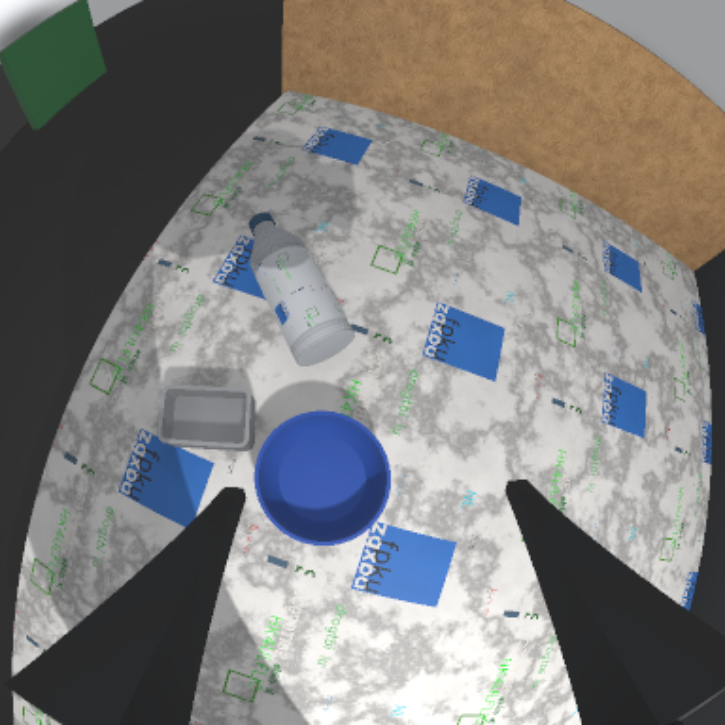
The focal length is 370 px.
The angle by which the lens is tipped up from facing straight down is 20°.
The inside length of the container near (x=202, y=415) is 8.5 cm.
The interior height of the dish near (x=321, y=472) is 3.9 cm.
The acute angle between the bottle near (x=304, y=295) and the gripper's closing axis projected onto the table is 62°.
